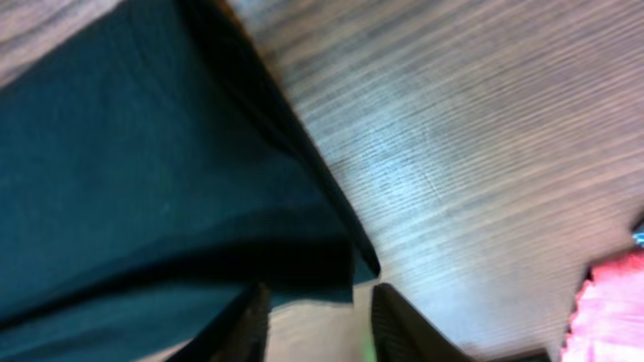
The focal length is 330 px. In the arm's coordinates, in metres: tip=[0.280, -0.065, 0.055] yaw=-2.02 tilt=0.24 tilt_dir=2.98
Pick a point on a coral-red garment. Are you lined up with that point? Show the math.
Coral-red garment: pixel (605, 340)
Spot straight below the gripper: (309, 171)
Error right in the image ~ 0.225 m
Error up in the image ~ -0.168 m
Image right, in the arm's axes = (cos(yaw), sin(yaw)) = (cos(-2.02), sin(-2.02)) = (-0.434, -0.901)
Image up, in the arm's axes = (-sin(yaw), cos(yaw)) = (0.901, -0.434)
Move = error right * image right + error up * image up = 0.225 * (-0.434, -0.901) + (-0.168) * (0.901, -0.434) = (-0.249, -0.130) m
Goal = tip + move = (0.280, -0.065) + (-0.249, -0.130) = (0.031, -0.195) m
Length of the move = sqrt((-0.249)**2 + (-0.130)**2) = 0.281 m
Lined up (within 0.02 m)? 0.281 >= 0.02, so no
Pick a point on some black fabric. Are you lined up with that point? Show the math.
Black fabric: pixel (173, 202)
Spot straight below the gripper: (309, 171)
Error right in the image ~ -0.063 m
Error up in the image ~ -0.015 m
Image right, in the arm's axes = (cos(yaw), sin(yaw)) = (cos(-2.02), sin(-2.02)) = (-0.434, -0.901)
Image up, in the arm's axes = (-sin(yaw), cos(yaw)) = (0.901, -0.434)
Move = error right * image right + error up * image up = -0.063 * (-0.434, -0.901) + (-0.015) * (0.901, -0.434) = (0.014, 0.063) m
Goal = tip + move = (0.280, -0.065) + (0.014, 0.063) = (0.294, -0.002) m
Length of the move = sqrt(0.014**2 + 0.063**2) = 0.065 m
Lined up (within 0.02 m)? 0.065 >= 0.02, so no
